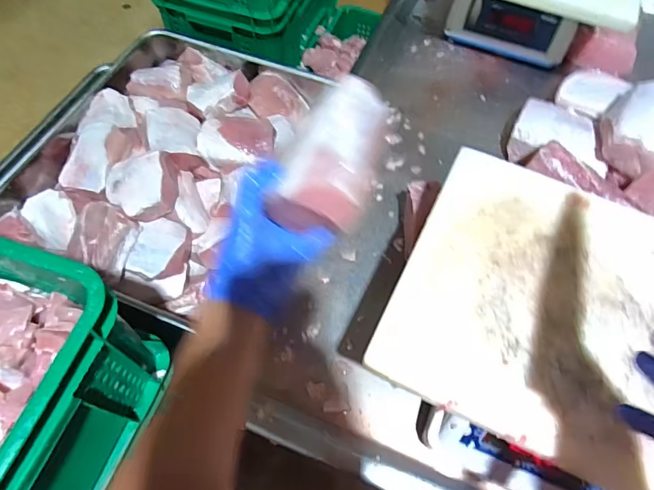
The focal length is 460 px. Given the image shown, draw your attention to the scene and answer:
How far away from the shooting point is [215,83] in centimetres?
109.5

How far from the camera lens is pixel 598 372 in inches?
17.42

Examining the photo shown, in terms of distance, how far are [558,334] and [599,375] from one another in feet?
0.17

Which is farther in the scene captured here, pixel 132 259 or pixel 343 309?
pixel 132 259

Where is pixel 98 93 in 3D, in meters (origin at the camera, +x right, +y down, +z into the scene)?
(-0.528, -0.352, 1.068)

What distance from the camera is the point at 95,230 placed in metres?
0.86

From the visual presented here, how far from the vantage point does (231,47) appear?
1180 millimetres

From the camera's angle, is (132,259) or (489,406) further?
(132,259)

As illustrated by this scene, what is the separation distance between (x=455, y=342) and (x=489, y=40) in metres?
0.72

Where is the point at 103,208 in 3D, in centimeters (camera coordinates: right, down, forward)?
(-41.8, -6.8, 86.2)

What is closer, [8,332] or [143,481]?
[143,481]

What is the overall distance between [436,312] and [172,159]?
68.2cm

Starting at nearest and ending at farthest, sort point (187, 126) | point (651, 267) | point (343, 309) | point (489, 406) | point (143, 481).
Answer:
point (143, 481)
point (489, 406)
point (651, 267)
point (343, 309)
point (187, 126)

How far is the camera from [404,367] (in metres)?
0.44

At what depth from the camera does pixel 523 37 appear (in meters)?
0.89

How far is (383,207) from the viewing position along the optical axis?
0.74 metres

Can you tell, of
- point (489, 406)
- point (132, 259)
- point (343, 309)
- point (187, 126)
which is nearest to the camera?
point (489, 406)

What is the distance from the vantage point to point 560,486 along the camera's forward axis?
0.50 m

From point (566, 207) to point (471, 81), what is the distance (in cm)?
46.0

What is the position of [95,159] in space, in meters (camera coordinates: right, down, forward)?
(-0.461, -0.169, 0.918)

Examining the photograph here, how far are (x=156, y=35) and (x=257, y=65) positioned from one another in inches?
10.06

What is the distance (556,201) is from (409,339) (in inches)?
10.02

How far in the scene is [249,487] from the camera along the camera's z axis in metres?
1.25
